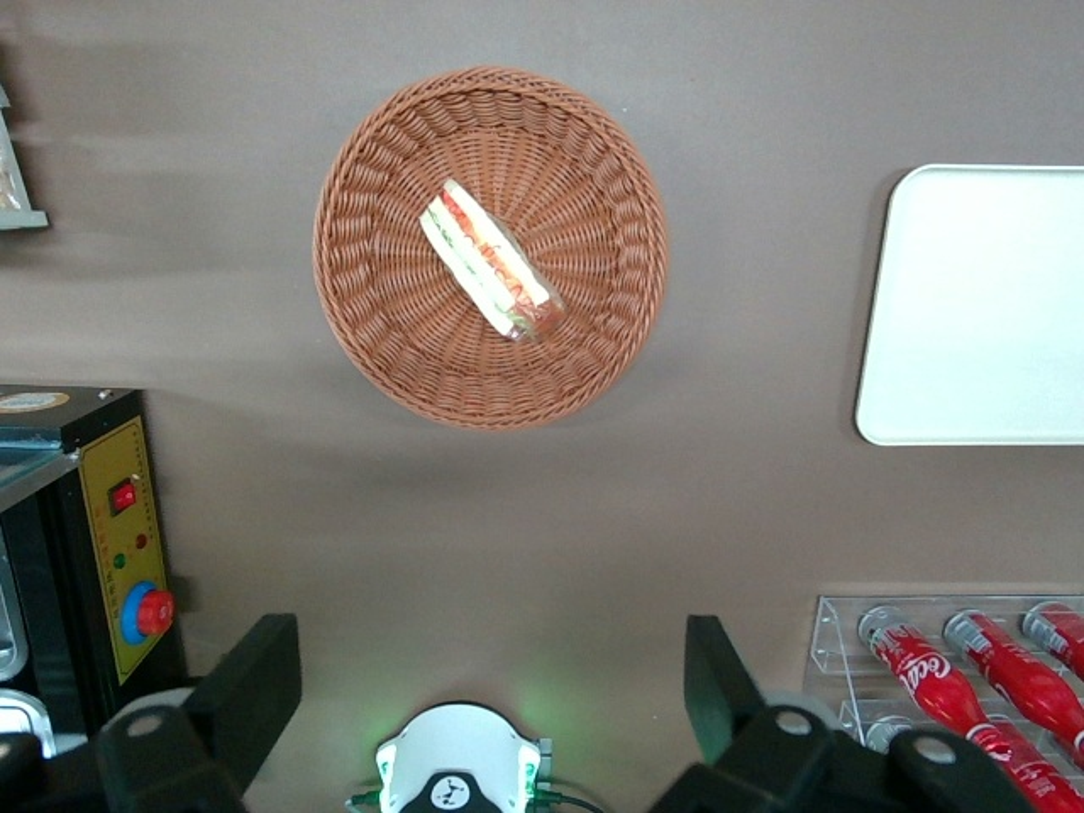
Question: Am I right that the basket is wider than 23 centimeters? Return a boolean.
Answer: True

